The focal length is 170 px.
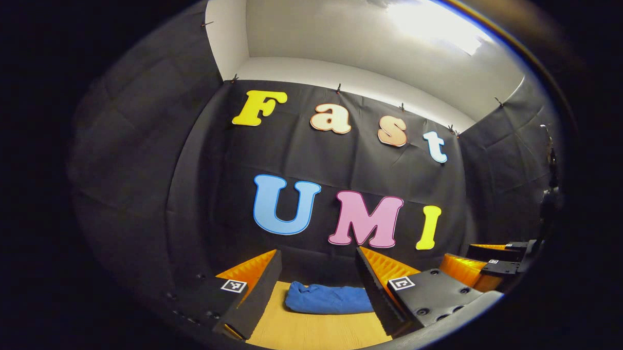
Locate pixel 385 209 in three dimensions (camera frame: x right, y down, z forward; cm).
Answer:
(35.9, 18.8, 72.8)

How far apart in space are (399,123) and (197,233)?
134.8 centimetres

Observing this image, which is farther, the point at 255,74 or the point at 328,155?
the point at 255,74

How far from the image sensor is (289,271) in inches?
25.93

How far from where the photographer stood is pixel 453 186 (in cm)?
70.5

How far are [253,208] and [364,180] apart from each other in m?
0.554

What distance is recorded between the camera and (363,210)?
72.7 cm

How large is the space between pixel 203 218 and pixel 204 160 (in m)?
0.355

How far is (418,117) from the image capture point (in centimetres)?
90.7

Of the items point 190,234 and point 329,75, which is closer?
point 190,234

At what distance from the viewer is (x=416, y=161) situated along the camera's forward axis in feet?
2.610

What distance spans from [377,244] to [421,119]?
96.3cm

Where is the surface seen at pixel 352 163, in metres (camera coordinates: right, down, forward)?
(0.199, -0.065, 0.782)

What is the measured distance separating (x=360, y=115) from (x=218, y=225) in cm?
103.9

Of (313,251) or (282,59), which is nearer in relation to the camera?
(313,251)

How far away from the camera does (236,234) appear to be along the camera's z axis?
70.3cm

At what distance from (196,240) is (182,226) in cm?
11.6

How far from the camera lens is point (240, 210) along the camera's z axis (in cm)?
73.2

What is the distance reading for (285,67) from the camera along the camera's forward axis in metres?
1.125

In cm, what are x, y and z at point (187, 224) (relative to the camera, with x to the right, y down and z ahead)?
(-62.4, 27.1, 61.4)

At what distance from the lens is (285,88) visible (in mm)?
908
